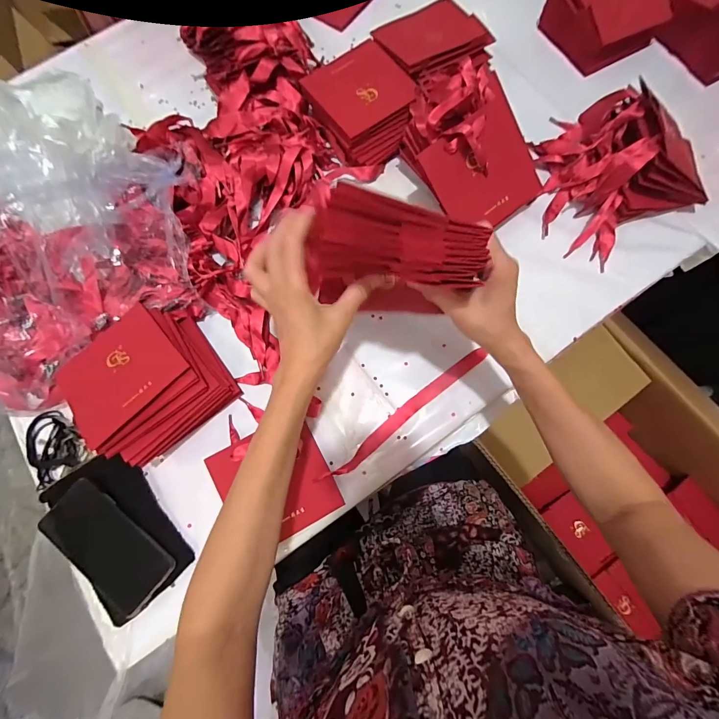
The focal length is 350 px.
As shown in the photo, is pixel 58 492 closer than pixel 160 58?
Yes

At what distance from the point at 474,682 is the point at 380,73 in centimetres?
71.9

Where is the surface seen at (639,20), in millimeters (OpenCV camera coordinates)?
(454, -548, 561)

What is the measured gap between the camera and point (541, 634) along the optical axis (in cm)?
22.2

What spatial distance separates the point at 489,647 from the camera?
8.76 inches

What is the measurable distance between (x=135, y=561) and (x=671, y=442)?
98.4cm

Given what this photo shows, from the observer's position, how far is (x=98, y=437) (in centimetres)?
39.3

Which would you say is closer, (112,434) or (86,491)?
(112,434)

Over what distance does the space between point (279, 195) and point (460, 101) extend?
0.912 feet

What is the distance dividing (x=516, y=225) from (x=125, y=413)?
0.595 m

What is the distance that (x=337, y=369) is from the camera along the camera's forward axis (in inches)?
19.62

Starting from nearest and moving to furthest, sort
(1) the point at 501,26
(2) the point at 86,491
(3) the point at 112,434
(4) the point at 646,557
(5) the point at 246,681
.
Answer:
1. (5) the point at 246,681
2. (4) the point at 646,557
3. (3) the point at 112,434
4. (2) the point at 86,491
5. (1) the point at 501,26

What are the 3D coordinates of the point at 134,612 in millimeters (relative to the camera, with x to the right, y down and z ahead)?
(-267, 300, 411)

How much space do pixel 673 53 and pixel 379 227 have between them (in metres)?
0.764

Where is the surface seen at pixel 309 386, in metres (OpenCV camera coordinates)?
(-0.046, 0.025, 0.320)

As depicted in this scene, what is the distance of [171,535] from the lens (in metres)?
0.444

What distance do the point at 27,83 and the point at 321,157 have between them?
47.9 cm

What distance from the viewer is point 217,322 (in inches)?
20.48

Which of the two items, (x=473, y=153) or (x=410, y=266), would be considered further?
(x=473, y=153)

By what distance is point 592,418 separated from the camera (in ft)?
1.140

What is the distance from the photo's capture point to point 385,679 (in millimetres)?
222

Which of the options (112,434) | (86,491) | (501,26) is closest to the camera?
(112,434)

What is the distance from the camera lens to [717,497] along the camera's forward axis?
2.313ft
